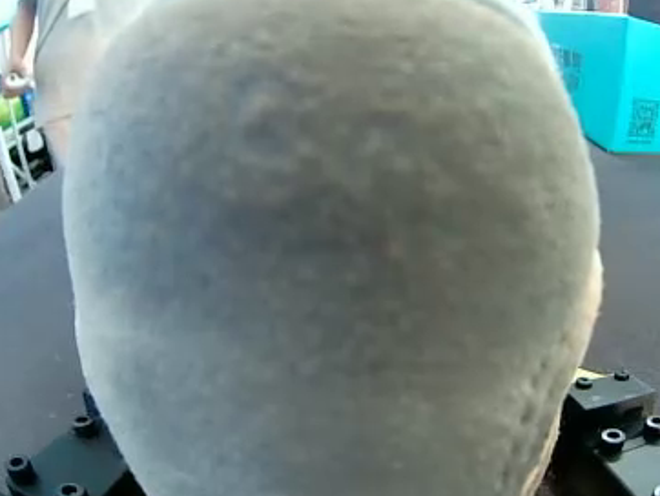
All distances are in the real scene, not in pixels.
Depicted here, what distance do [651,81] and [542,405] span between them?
39.2 centimetres

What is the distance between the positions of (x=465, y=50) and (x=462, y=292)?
26 millimetres

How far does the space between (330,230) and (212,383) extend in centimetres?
2.3

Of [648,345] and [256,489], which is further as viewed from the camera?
[648,345]

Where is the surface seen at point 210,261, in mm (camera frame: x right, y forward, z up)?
(-13, 40, -2)

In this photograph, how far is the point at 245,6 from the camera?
0.04 metres

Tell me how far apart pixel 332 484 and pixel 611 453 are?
0.05 metres

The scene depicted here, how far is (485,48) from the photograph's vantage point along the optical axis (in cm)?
3.5

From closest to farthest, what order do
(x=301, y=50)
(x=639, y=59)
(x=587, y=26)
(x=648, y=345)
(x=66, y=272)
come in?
1. (x=301, y=50)
2. (x=648, y=345)
3. (x=66, y=272)
4. (x=639, y=59)
5. (x=587, y=26)

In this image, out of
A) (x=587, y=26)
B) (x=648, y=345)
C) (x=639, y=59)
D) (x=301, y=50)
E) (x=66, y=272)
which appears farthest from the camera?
(x=587, y=26)

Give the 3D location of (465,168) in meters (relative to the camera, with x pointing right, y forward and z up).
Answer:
(0.014, 0.037, 0.008)

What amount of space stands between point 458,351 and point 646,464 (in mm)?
51

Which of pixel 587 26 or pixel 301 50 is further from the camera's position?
pixel 587 26

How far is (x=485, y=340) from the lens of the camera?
0.04 metres

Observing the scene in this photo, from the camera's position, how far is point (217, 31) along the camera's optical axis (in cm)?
3.6

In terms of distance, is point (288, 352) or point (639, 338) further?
point (639, 338)

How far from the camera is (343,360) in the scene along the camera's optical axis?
0.04m

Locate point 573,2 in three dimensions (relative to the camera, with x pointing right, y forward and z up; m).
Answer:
(2.985, 3.345, 3.045)

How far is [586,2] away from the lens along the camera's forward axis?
3484 mm

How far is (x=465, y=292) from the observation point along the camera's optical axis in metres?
0.04

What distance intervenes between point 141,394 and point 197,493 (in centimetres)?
1.7

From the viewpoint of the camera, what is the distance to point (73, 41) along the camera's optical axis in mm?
777

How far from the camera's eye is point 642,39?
227mm
